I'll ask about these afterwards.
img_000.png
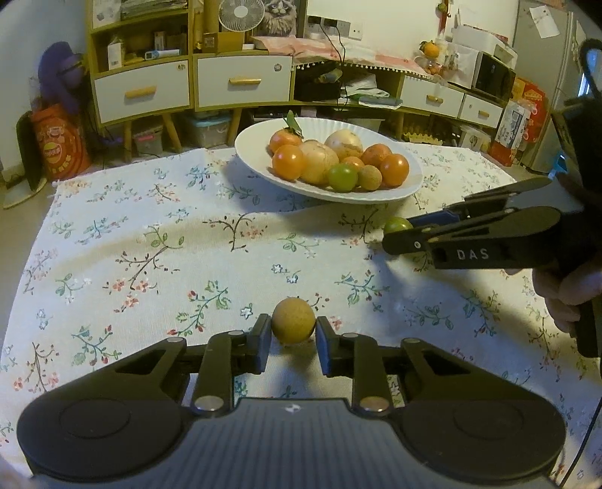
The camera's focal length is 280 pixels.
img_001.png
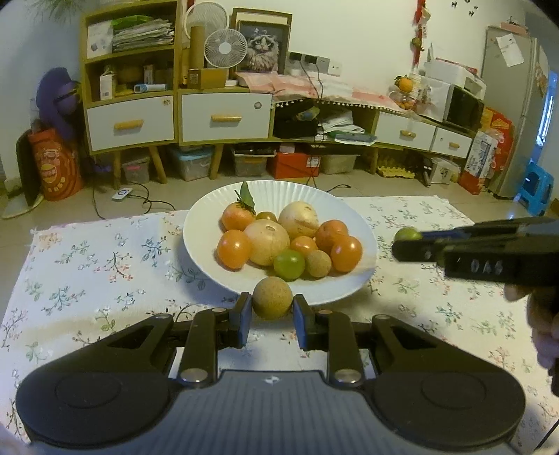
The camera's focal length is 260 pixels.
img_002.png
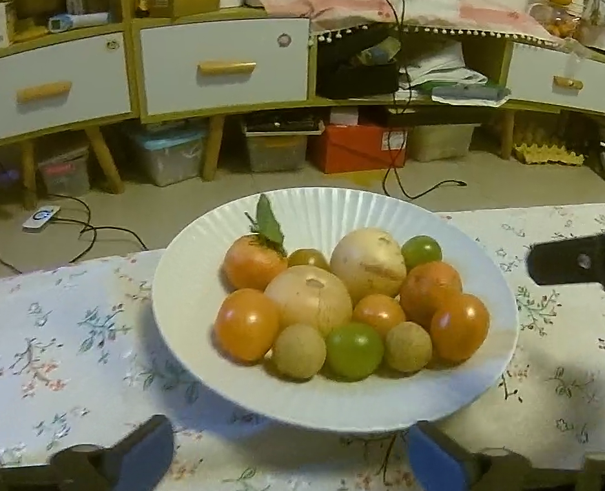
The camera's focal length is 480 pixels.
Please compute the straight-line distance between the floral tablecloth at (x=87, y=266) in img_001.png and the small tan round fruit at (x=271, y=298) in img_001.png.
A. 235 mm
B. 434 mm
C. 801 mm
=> A
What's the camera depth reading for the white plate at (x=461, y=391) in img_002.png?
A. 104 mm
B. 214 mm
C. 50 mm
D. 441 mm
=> B
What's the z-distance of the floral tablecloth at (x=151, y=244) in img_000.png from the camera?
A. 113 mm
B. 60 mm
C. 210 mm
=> C
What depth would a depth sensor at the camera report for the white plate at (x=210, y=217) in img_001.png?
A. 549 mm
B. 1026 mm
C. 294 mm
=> C
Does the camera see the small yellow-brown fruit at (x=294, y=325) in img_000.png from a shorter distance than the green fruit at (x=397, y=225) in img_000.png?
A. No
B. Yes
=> B
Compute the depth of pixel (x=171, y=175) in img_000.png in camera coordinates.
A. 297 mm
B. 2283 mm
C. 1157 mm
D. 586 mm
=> A
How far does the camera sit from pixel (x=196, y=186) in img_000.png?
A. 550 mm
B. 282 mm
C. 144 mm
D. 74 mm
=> B
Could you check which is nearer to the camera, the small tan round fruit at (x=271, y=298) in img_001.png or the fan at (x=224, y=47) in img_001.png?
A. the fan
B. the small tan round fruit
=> B
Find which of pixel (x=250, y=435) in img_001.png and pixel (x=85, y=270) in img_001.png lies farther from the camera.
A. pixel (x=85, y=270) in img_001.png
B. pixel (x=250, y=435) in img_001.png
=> A
